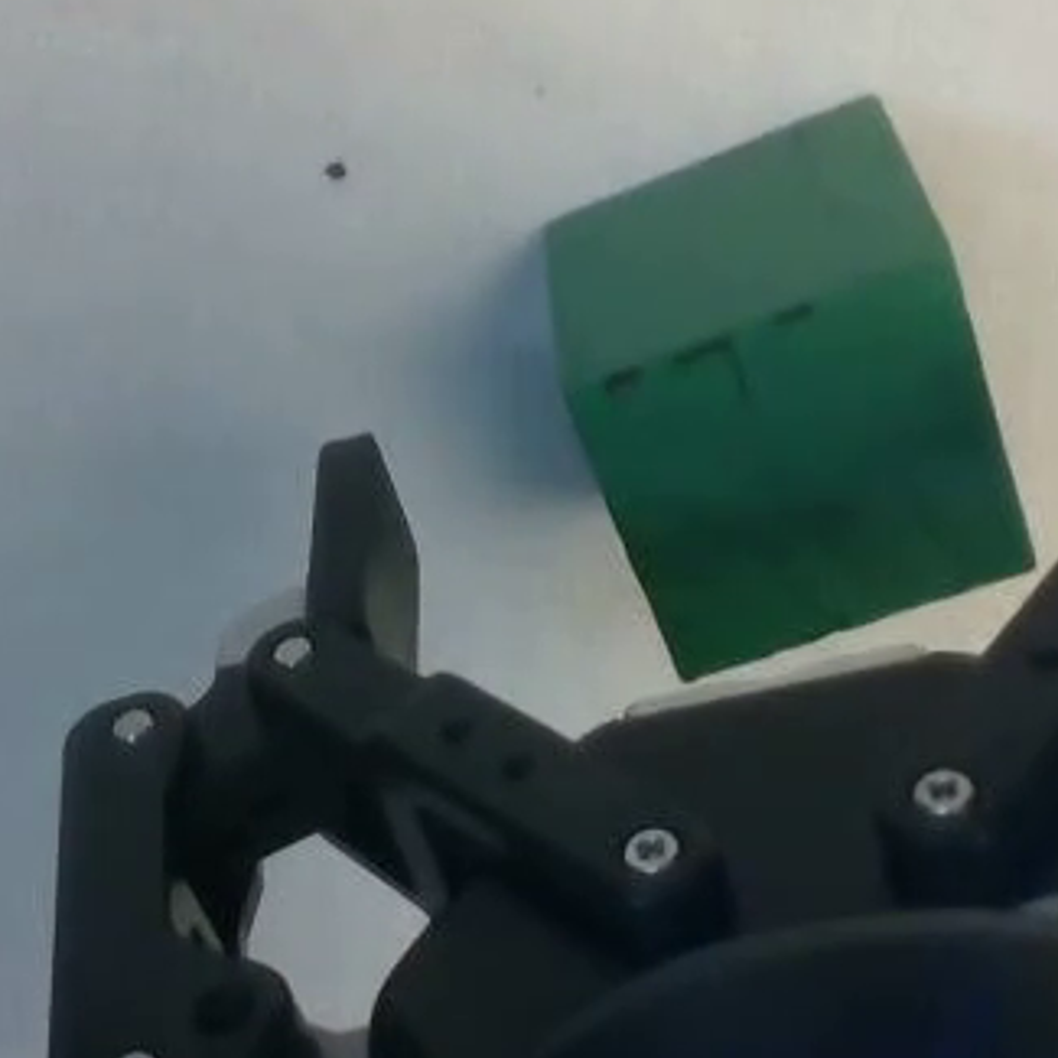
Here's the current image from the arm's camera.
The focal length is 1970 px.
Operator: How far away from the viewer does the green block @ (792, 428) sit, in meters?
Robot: 0.232
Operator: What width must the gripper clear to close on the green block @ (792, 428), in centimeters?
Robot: 4.6
